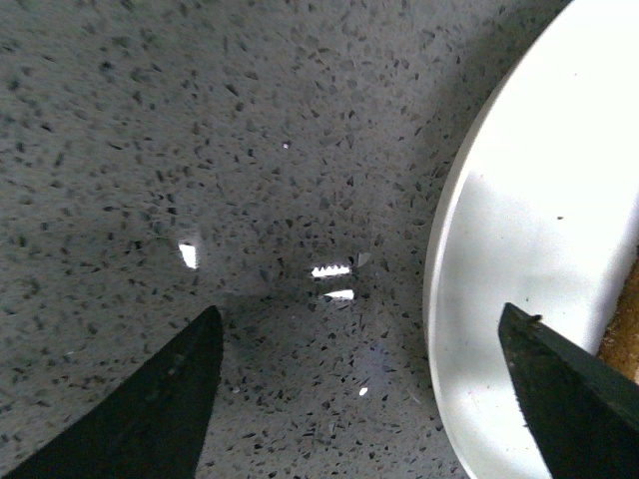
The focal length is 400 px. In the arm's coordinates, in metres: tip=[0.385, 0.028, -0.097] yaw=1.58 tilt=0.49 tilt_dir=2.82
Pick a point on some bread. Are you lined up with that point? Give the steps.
Bread: pixel (620, 344)
Going straight down, the gripper lands at: (354, 313)
Offset right in the image ≈ 0.085 m
Offset up in the image ≈ -0.011 m
Image right, in the arm's axes = (cos(yaw), sin(yaw)) = (cos(1.58), sin(1.58)) = (-0.009, 1.000)
Image up, in the arm's axes = (-sin(yaw), cos(yaw)) = (-1.000, -0.009)
Move = offset right × image right + offset up × image up = 0.085 × (-0.009, 1.000) + (-0.011) × (-1.000, -0.009) = (0.010, 0.085) m
Target = tip + move = (0.385, 0.028) + (0.010, 0.085) = (0.395, 0.113) m
Length of the move = √(0.010² + 0.085²) = 0.086 m
Lined up (within 0.02 m)? 0.086 ≥ 0.02, so no
